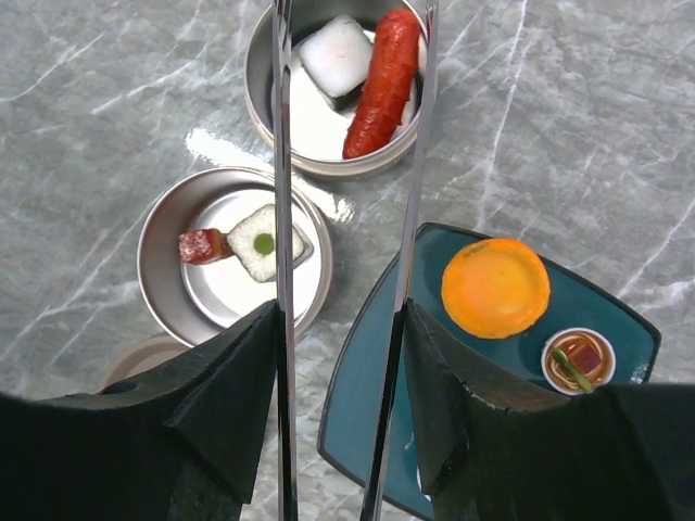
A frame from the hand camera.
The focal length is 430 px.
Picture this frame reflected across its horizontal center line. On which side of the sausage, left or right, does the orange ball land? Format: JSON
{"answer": "right"}

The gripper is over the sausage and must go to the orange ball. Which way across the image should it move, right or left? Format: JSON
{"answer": "right"}

